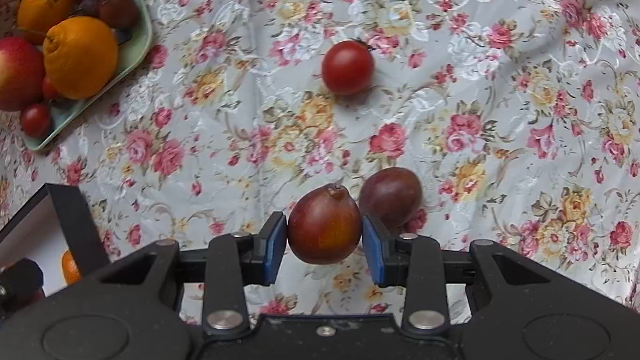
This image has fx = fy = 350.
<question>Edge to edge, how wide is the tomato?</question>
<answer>33 mm</answer>
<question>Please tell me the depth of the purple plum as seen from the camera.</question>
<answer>182 mm</answer>
